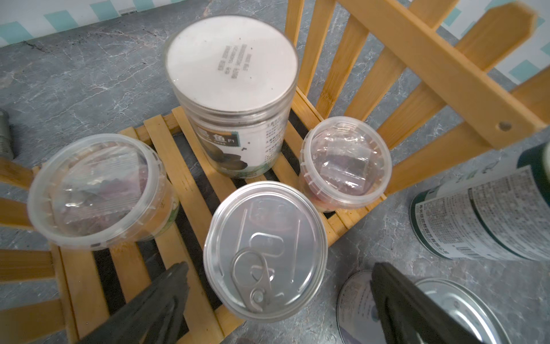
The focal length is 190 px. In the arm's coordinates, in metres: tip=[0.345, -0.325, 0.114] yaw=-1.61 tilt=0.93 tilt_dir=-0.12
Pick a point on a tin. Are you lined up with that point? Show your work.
Tin: at (266, 246)
Spot straight below the gripper: (274, 273)
Gap right in the picture ≈ -0.006 m
Gap up in the picture ≈ 0.014 m
Picture right, in the arm's axes = (cos(yaw), sin(yaw)) = (cos(-1.61), sin(-1.61)) = (-0.039, -0.999)
Picture up, in the arm's axes = (-sin(yaw), cos(yaw)) = (0.999, -0.039)
Move = gap right × picture right + gap up × picture up = -0.006 × (-0.039, -0.999) + 0.014 × (0.999, -0.039) = (0.014, 0.005) m
New position = tip + move = (0.345, -0.325) + (0.014, 0.005) = (0.359, -0.320) m
Distance to move = √(0.014² + 0.005²) = 0.015 m
Lined up (within 0.02 m)? 0.015 < 0.02, so yes
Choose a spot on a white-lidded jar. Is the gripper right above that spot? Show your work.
White-lidded jar: at (232, 59)
Spot straight below the gripper: (274, 273)
Gap right in the picture ≈ -0.032 m
Gap up in the picture ≈ 0.116 m
Picture right, in the arm's axes = (cos(yaw), sin(yaw)) = (cos(-1.61), sin(-1.61)) = (-0.039, -0.999)
Picture up, in the arm's axes = (-sin(yaw), cos(yaw)) = (0.999, -0.039)
Move = gap right × picture right + gap up × picture up = -0.032 × (-0.039, -0.999) + 0.116 × (0.999, -0.039) = (0.117, 0.027) m
New position = tip + move = (0.345, -0.325) + (0.117, 0.027) = (0.462, -0.298) m
Distance to move = √(0.117² + 0.027²) = 0.120 m
Lined up (within 0.02 m)? 0.120 ≥ 0.02, so no
